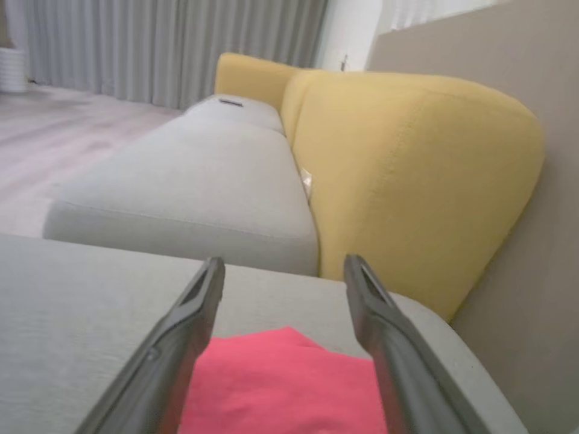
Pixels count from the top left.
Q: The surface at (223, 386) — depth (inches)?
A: ~7.1 in
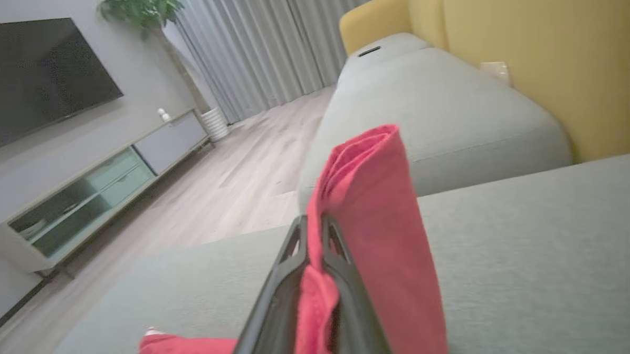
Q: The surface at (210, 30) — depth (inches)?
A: ~141.5 in
